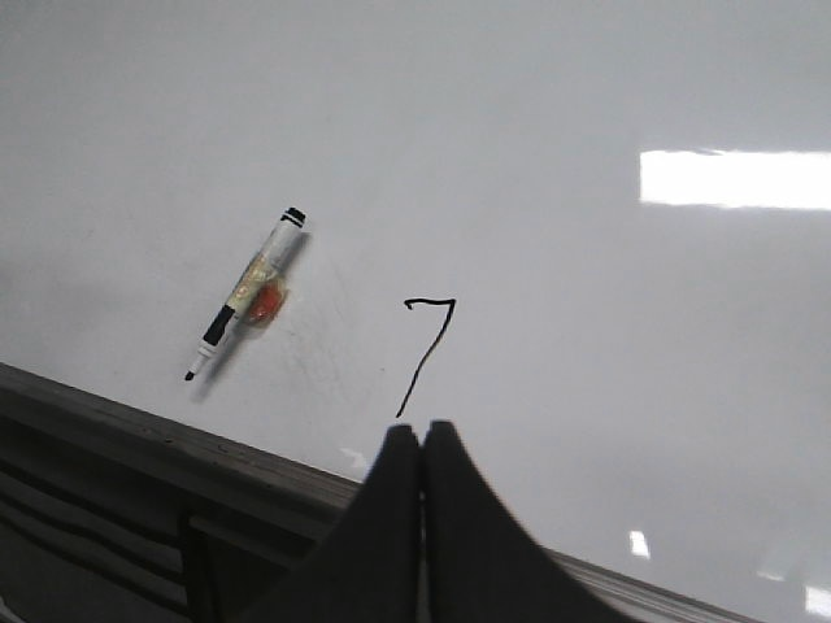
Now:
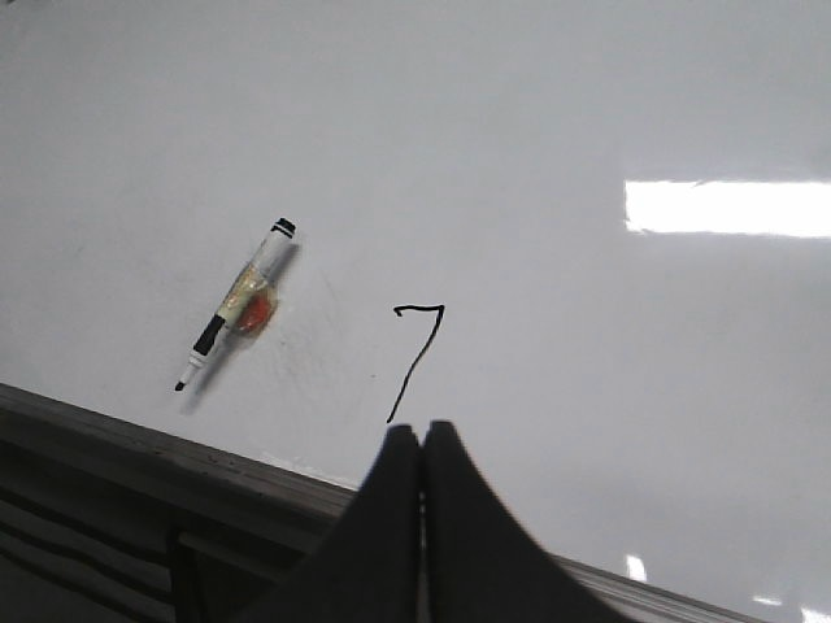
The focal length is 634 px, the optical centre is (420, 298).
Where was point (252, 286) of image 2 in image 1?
[262, 276]
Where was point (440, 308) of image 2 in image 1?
[451, 302]
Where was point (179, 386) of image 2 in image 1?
[189, 375]
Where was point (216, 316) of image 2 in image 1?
[225, 306]
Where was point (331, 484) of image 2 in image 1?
[339, 477]
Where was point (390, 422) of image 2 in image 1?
[398, 417]
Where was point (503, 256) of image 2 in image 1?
[514, 250]
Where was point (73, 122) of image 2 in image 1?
[81, 104]
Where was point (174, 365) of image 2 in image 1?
[184, 354]
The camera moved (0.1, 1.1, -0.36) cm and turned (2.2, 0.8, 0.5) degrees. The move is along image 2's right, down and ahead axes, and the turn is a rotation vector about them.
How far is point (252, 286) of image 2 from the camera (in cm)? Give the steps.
Match in image 1: (262, 276)
Lens distortion: small
Corrected for the turn = (262, 276) rotated by (-2.2, -0.8, -0.5) degrees = (253, 302)
Disparity in y = 302 - 286 = 16 px
Pixels from centre = 302 - 298 = 4 px
Depth = (focal length * move down - pixels from centre * move ahead) / disparity = (634 * 1.1 - 4 * (-0.36)) / 16 = (697.4 - (-1.44)) / 16 = 698.84 / 16 = 43.7 cm
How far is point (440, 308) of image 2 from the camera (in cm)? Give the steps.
Match in image 1: (451, 302)
Lens distortion: small
Corrected for the turn = (451, 302) rotated by (-2.2, -0.8, -0.5) degrees = (442, 326)
Disparity in y = 326 - 308 = 18 px
Pixels from centre = 326 - 298 = 28 px
Depth = (focal length * move down - pixels from centre * move ahead) / disparity = (634 * 1.1 - 28 * (-0.36)) / 18 = (697.4 - (-10.08)) / 18 = 707.48 / 18 = 39.3 cm
